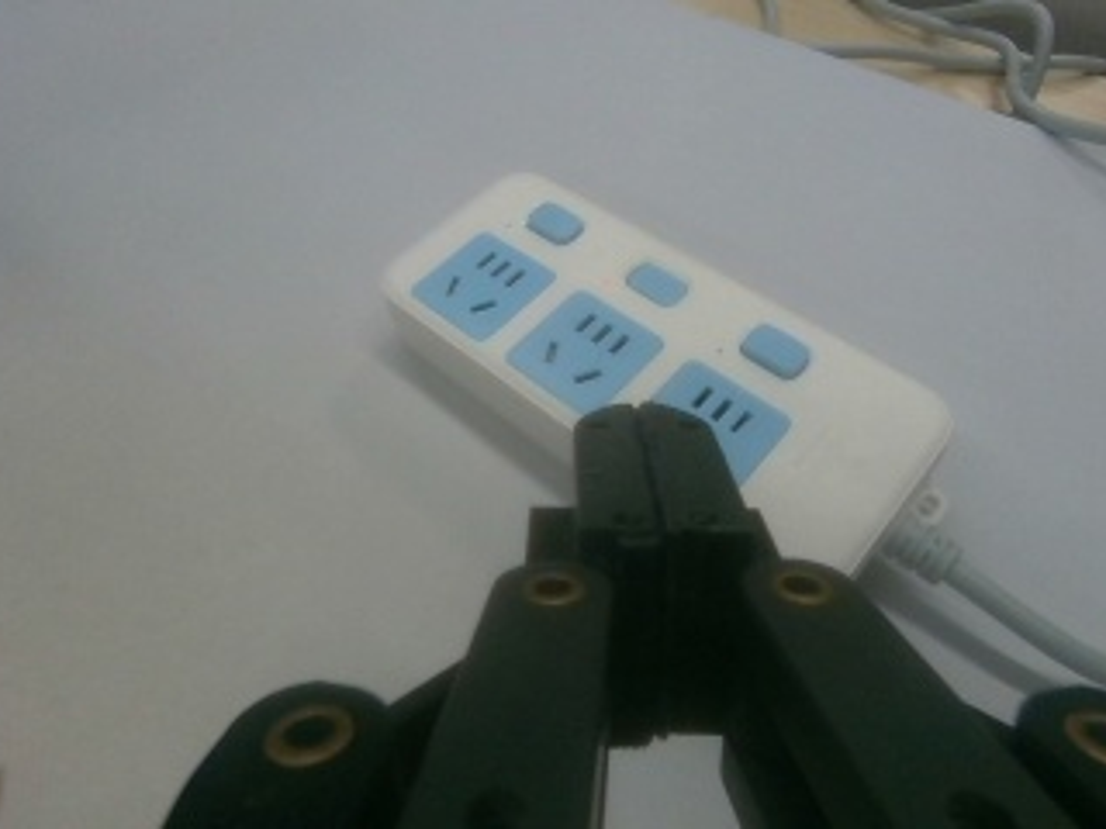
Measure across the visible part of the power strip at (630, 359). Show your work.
True size ~ 16.4 cm
Endpoints: (421, 242), (900, 510)
Apparent size = sqrt((900 - 421)**2 + (510 - 242)**2) = 549 px
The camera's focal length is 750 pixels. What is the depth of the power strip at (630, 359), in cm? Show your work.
Distance from the camera = focal length * true size / apparent size = 750 * 16.4 / 549 = 22.4 cm
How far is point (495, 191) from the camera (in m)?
0.257
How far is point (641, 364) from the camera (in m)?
0.212
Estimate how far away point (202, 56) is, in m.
0.378
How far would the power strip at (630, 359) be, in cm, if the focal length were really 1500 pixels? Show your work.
Distance from the camera = focal length * true size / apparent size = 1500 * 16.4 / 549 = 44.8 cm
